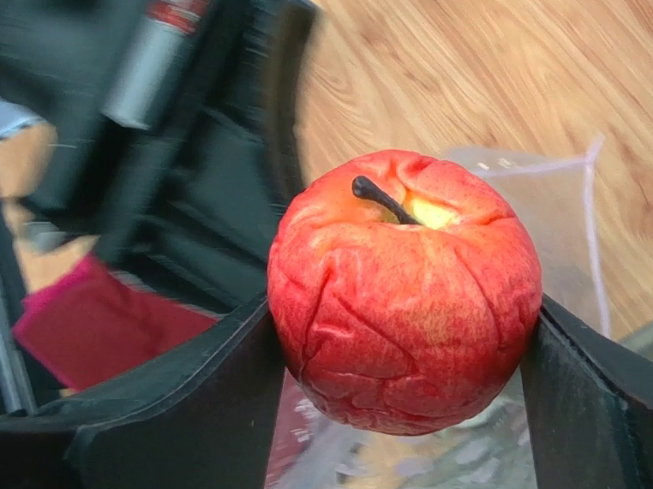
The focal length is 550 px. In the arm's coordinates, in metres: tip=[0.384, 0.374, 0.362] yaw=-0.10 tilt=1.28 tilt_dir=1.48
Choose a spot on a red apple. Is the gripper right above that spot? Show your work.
Red apple: pixel (405, 289)
Spot straight below the gripper: (396, 304)
Error right in the picture ≈ 0.005 m
Error up in the picture ≈ -0.009 m (measured parallel to the ground, though from here the point appears above the landing spot)
Picture right, in the arm's axes = (cos(yaw), sin(yaw)) = (cos(-0.10), sin(-0.10)) = (0.995, -0.100)
Picture up, in the arm's axes = (-sin(yaw), cos(yaw)) = (0.100, 0.995)
Move = error right · picture right + error up · picture up = 0.005 · (0.995, -0.100) + (-0.009) · (0.100, 0.995) = (0.004, -0.009) m
Goal = tip + move = (0.384, 0.374) + (0.004, -0.009) = (0.388, 0.365) m
Distance to move = √(0.004² + (-0.009)²) = 0.010 m
Lined up (within 0.02 m)? 0.010 < 0.02, so yes
